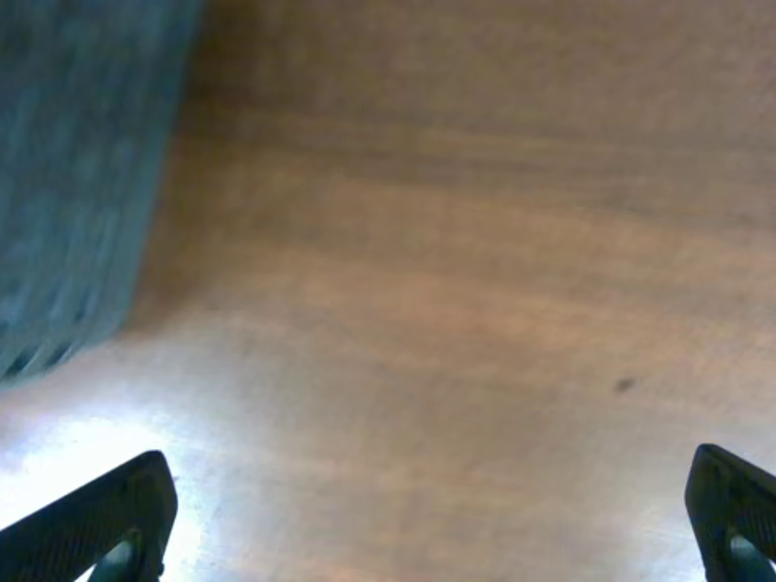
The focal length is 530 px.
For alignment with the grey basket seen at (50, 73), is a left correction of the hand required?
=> yep
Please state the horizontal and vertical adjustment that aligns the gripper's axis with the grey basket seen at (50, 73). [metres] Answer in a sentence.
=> The gripper should go 0.154 metres to the left and 0.059 metres up.
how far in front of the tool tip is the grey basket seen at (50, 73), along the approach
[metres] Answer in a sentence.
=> Counting only the direction the gripper points, the grey basket seen at (50, 73) is ahead of the jaw tips by 0.155 metres.
